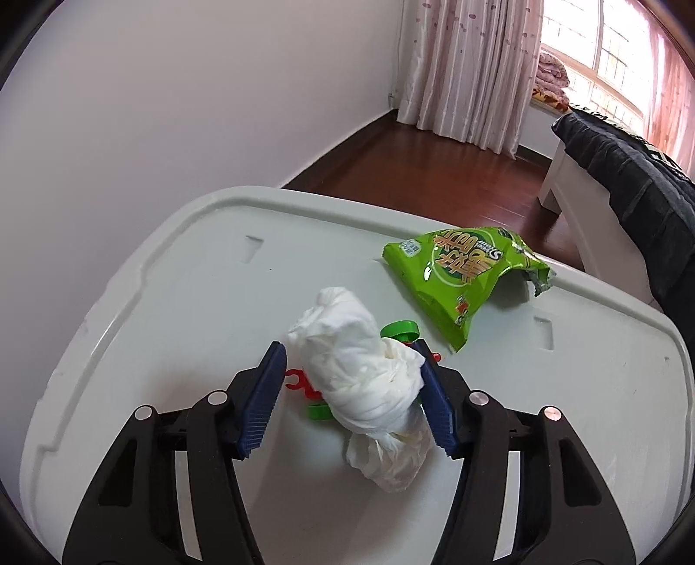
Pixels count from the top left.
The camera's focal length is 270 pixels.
The distance from the camera to the green snack bag at (461,270) is 0.140 m.
Checking the crumpled white tissue wad at (365,374) against the white wall at (174,109), the one with less depth is the crumpled white tissue wad.
The estimated distance from the green snack bag at (461,270) to the white lid at (187,296) is 0.179 m.
